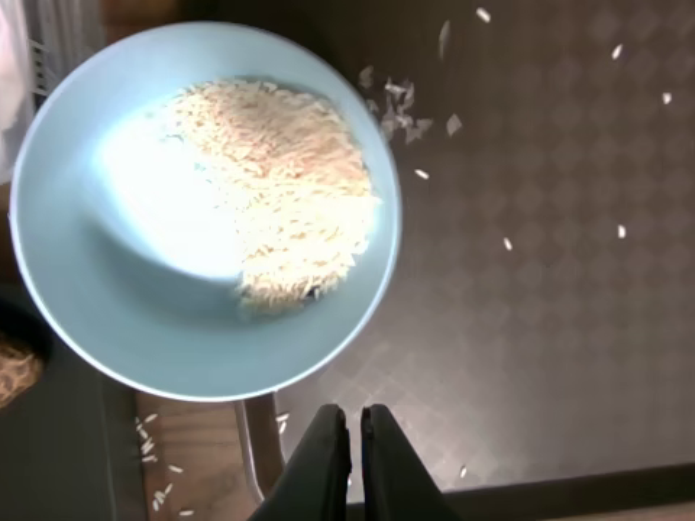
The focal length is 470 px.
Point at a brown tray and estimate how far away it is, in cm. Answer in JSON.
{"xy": [584, 361], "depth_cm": 22.8}
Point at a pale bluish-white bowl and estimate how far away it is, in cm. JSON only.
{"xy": [149, 320], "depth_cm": 17.4}
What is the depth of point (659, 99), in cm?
20.7
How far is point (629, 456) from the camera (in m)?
0.24
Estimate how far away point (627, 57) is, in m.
0.20
